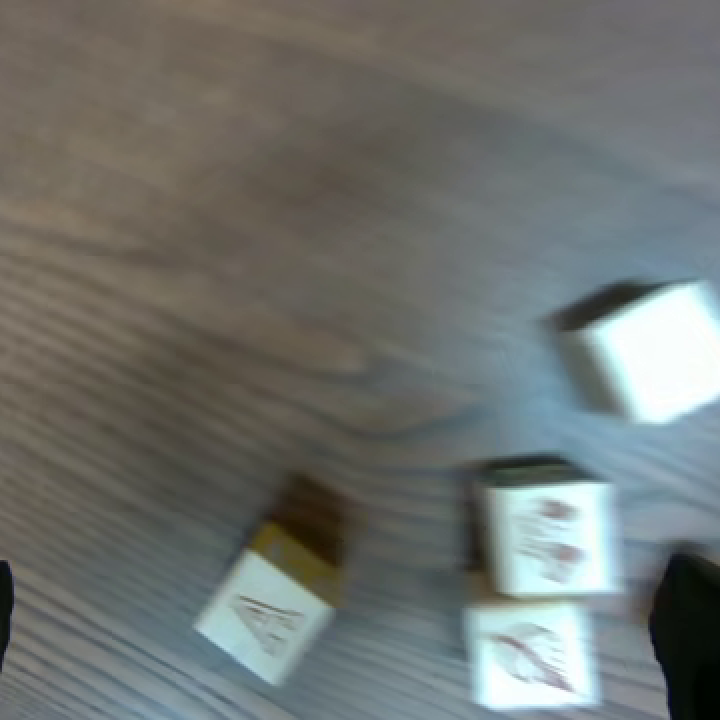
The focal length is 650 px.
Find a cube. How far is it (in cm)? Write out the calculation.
Pixel: (267, 617)
Edges: (234, 658), (310, 553)
Size in the image = √((310 − 234)² + (658 − 553)²) = 130 px
Actual size ≈ 3.8 cm
Depth = focal length × actual size ÷ size in the image = 650 × 3.8 ÷ 130 = 19.0 cm
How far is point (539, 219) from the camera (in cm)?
20.8
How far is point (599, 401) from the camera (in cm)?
20.4
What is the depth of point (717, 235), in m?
0.200
